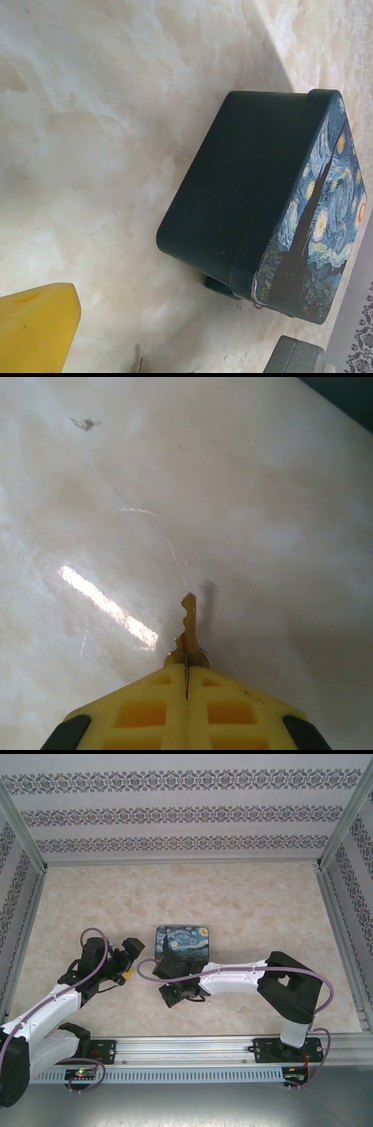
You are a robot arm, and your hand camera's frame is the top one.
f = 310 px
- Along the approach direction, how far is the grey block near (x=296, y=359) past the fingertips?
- Roughly 28mm.
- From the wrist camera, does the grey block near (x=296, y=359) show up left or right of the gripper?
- From what I can see, right.
